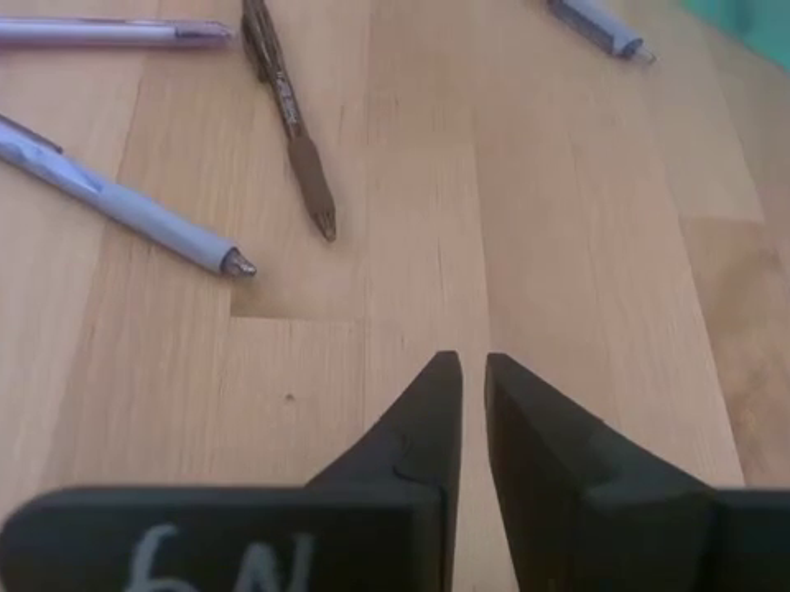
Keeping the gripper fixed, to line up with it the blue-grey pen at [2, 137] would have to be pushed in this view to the right.
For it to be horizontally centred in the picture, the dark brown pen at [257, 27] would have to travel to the right.
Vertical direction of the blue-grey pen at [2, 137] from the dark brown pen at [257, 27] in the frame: down
